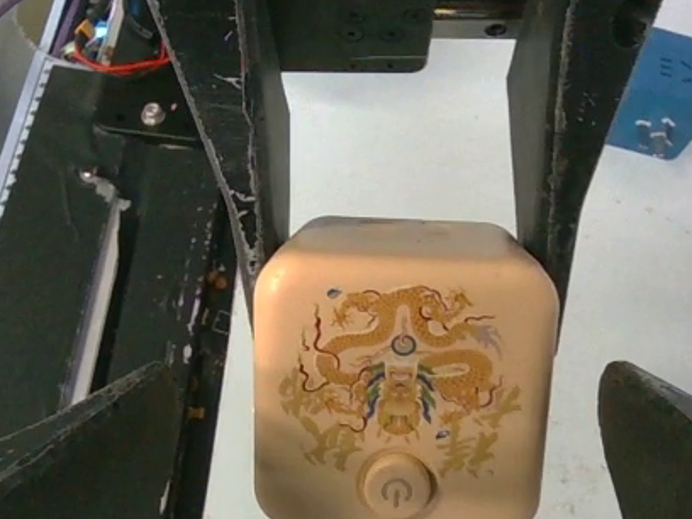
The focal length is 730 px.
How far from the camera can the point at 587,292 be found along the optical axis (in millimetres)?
453

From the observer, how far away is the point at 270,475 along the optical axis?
0.14 meters

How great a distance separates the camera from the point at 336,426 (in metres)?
0.14

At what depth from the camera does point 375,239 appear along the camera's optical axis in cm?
14.0

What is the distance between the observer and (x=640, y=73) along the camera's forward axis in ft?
1.51

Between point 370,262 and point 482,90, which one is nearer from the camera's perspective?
point 370,262

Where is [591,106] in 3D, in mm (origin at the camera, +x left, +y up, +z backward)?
(-48, 30, -141)

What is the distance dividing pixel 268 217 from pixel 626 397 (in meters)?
0.08

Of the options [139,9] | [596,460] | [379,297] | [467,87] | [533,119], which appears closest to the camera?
[379,297]

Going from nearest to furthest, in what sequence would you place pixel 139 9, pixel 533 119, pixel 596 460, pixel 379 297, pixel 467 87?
1. pixel 379 297
2. pixel 533 119
3. pixel 596 460
4. pixel 139 9
5. pixel 467 87

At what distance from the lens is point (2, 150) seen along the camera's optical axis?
1.481 ft

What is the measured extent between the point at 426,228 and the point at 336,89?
37.3 cm

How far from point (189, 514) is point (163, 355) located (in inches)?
3.40

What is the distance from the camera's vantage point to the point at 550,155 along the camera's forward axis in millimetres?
146

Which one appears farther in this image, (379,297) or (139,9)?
(139,9)

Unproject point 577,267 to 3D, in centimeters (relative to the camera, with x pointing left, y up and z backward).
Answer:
(-14.9, -0.5, -46.0)

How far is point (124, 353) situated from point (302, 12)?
0.911 ft

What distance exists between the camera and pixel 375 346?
13.2 cm

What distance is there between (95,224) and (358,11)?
30.2 cm

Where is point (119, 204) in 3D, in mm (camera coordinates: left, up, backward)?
(133, 32, -442)

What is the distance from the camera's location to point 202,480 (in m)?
0.39

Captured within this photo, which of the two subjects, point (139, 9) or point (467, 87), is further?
point (467, 87)

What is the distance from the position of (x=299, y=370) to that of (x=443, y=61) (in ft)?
1.41
